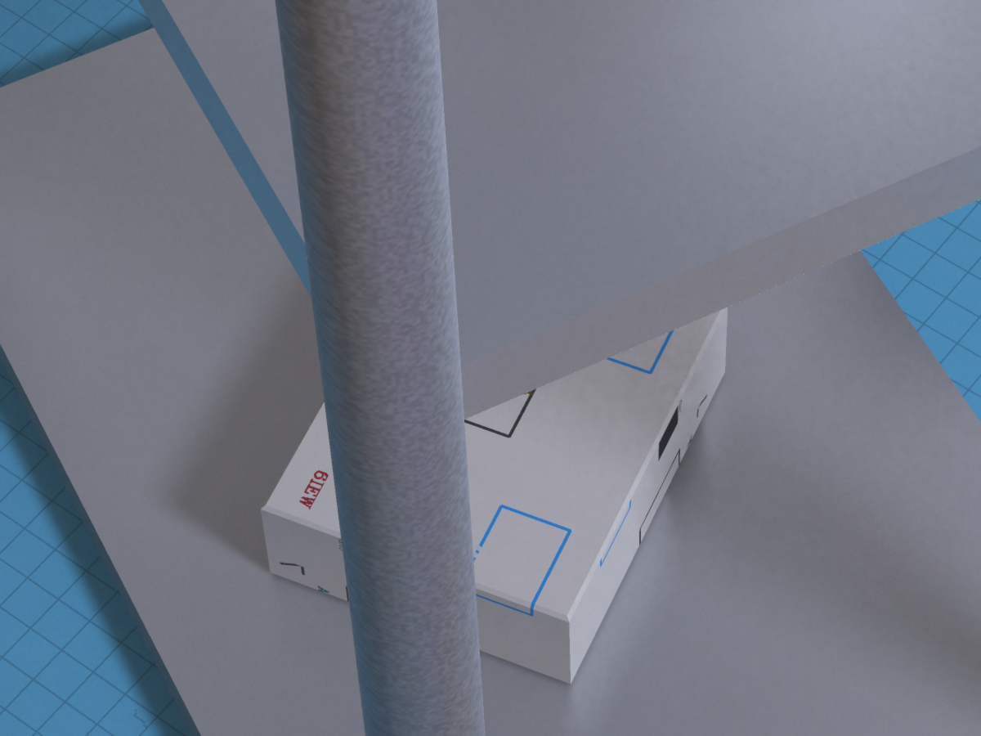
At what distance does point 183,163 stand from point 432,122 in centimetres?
43.0

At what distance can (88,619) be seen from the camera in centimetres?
73.6

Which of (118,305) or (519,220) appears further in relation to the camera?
(118,305)

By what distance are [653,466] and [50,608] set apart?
0.425 ft

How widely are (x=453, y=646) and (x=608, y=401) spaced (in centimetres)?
27.4

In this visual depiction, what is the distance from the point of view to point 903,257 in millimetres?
783

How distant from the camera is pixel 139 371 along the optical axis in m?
0.758

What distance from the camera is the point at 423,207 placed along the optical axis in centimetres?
37.4

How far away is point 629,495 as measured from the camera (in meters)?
0.706

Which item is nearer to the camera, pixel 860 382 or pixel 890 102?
pixel 890 102

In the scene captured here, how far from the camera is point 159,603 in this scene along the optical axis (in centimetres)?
72.5

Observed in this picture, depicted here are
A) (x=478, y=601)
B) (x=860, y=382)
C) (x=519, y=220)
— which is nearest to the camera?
(x=519, y=220)

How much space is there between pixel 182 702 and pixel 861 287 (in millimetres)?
173

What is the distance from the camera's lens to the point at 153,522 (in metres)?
0.736

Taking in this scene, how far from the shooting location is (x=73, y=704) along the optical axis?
725 millimetres

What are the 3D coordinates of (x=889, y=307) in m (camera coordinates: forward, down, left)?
(0.762, -0.013, -0.085)

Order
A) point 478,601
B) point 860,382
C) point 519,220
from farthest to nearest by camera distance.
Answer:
point 860,382 > point 478,601 > point 519,220

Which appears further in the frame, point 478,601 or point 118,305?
point 118,305

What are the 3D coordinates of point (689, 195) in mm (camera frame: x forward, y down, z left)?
(428, -21, -24)

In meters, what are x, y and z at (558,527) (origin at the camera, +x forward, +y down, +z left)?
(0.702, 0.032, -0.013)

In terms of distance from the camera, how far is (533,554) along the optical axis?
0.699m

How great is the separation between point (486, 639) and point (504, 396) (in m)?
0.291
